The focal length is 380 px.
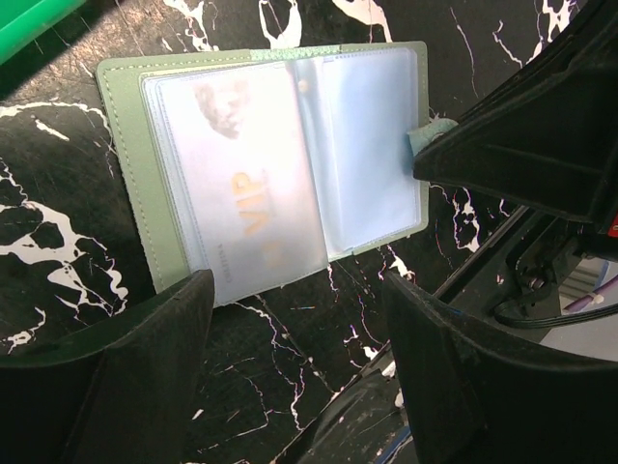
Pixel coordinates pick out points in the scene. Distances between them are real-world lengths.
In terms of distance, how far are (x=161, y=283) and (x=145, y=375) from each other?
0.07 meters

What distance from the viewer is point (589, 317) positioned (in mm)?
270

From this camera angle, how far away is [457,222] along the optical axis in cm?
24.9

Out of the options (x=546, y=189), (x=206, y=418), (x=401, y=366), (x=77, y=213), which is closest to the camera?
(x=401, y=366)

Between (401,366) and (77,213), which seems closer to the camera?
(401,366)

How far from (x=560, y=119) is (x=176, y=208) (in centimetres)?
15.5

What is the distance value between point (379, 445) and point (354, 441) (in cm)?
2.7

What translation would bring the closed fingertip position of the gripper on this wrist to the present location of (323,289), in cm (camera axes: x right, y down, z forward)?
(1.3, 1.1, 5.7)

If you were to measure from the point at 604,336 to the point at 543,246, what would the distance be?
0.735 ft

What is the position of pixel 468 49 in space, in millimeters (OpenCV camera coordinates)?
(97, -108, 218)

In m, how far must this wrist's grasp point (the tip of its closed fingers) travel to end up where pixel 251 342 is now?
0.06

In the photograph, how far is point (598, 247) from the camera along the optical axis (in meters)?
0.31

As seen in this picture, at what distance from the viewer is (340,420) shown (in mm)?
243

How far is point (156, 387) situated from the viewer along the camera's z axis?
0.298 feet

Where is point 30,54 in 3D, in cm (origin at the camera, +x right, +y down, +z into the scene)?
(-8.9, -5.9, 12.3)

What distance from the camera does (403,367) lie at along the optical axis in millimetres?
118

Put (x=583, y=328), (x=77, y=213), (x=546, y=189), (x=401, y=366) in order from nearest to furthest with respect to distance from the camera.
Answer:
1. (x=401, y=366)
2. (x=77, y=213)
3. (x=546, y=189)
4. (x=583, y=328)

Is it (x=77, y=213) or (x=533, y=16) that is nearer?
(x=77, y=213)

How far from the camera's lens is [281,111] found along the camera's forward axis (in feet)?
0.53

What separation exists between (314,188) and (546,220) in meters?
0.23

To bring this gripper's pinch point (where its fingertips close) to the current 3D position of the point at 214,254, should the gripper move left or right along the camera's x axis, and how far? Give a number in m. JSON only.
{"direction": "left", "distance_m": 0.035}

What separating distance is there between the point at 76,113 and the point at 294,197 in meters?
0.09

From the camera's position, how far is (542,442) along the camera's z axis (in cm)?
5.5

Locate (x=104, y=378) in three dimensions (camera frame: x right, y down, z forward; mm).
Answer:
(-35, 25, 67)

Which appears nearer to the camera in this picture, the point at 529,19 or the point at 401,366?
the point at 401,366

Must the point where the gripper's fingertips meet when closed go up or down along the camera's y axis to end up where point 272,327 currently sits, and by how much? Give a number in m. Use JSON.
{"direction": "down", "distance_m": 0.029}

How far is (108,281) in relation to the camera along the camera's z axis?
15.1 cm
